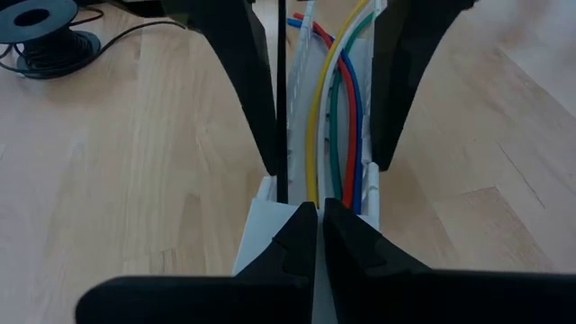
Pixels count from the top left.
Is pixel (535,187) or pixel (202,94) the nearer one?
Pixel (535,187).
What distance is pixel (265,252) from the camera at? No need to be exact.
About 3 inches.
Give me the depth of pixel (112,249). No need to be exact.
About 6 inches.
